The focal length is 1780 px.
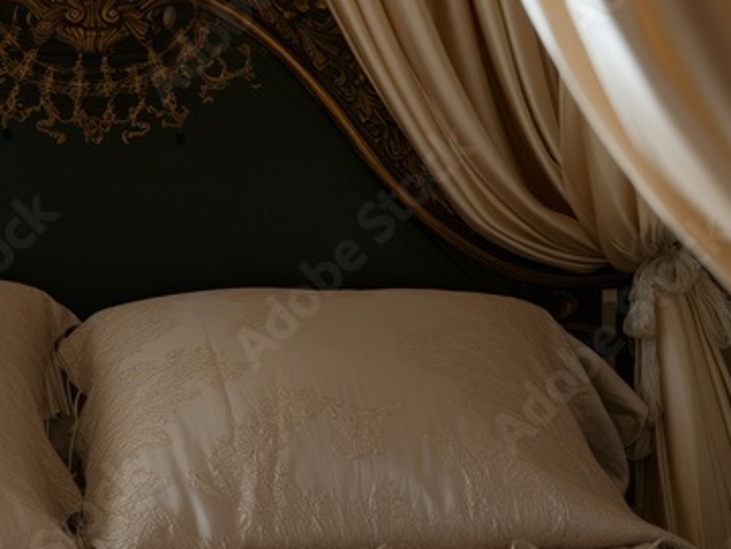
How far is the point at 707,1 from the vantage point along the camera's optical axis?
1.43m

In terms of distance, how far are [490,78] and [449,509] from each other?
0.92 metres

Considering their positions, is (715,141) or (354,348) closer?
(715,141)

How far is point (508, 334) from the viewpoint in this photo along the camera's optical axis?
3.04 m

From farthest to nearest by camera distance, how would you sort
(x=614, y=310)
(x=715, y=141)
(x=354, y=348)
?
(x=614, y=310)
(x=354, y=348)
(x=715, y=141)

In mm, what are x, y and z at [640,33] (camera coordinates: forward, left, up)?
(1435, -211, 187)

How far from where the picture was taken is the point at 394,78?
3.19 metres

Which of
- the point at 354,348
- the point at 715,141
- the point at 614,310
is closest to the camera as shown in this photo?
the point at 715,141

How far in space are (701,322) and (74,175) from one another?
115cm

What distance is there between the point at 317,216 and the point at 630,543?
882 mm

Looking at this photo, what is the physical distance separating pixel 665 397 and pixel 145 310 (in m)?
0.92

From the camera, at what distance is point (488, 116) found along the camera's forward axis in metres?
3.25

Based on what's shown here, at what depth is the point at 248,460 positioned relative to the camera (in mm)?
2705

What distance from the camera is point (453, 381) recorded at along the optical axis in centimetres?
286

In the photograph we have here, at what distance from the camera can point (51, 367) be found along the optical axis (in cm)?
307

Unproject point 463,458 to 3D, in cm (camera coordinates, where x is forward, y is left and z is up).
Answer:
(276, -15, -28)

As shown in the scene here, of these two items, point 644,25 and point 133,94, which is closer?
point 644,25

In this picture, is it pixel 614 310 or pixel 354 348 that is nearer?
pixel 354 348

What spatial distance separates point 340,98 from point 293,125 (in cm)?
10

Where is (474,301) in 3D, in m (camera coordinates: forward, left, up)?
(3.09, -0.18, -0.05)

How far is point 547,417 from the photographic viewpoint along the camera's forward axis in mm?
2916

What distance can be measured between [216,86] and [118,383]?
0.69m

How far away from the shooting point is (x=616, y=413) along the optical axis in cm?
326
